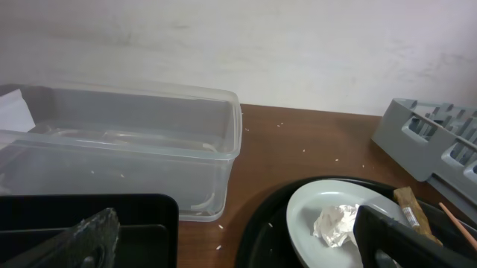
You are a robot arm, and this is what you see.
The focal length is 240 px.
tub pixel = (118, 149)
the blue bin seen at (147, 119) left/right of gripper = not in this picture
